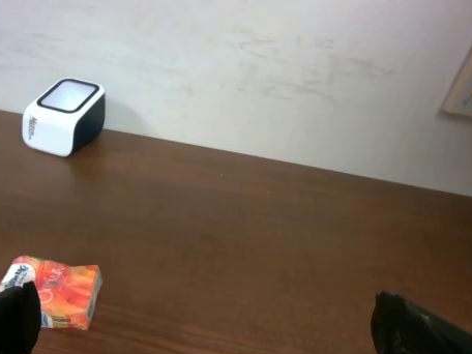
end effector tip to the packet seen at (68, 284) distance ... 8 inches
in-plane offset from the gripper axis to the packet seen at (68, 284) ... 4 inches left and 5 inches down
